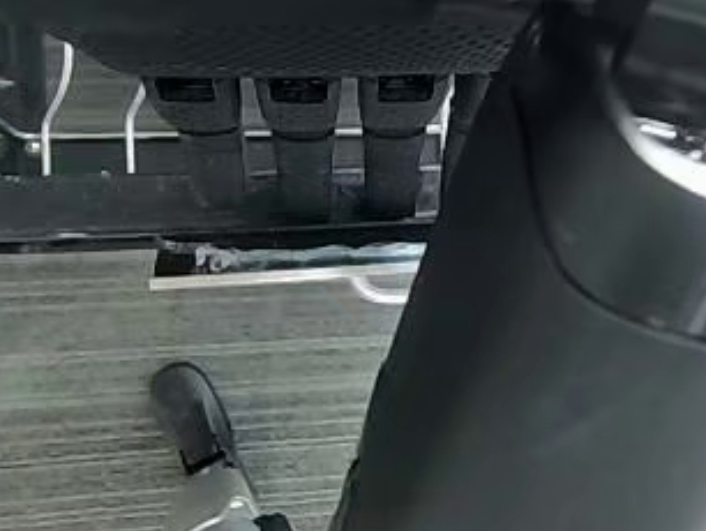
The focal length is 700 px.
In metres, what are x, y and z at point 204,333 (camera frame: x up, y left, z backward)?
(-0.071, 0.158, -0.749)

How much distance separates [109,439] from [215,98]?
688mm

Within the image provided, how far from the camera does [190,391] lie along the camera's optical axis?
2.383 ft

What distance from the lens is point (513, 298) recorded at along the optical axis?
0.201 ft

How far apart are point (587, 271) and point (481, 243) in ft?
0.033

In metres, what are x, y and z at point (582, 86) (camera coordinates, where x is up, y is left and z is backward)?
(0.014, -0.018, -0.055)

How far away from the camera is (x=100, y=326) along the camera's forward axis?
0.736m

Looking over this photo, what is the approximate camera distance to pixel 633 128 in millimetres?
53

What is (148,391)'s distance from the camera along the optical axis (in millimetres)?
746

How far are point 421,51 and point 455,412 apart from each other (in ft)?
0.137

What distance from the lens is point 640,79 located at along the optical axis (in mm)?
54

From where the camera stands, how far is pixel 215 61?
80 mm

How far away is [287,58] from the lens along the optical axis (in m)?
0.080

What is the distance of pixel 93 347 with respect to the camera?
736 mm

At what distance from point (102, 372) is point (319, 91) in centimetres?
67.7

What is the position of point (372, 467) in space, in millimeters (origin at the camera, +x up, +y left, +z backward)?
(-23, -2, -81)

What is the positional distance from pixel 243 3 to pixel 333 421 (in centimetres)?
73.5

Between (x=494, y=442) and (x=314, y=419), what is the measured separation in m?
0.720
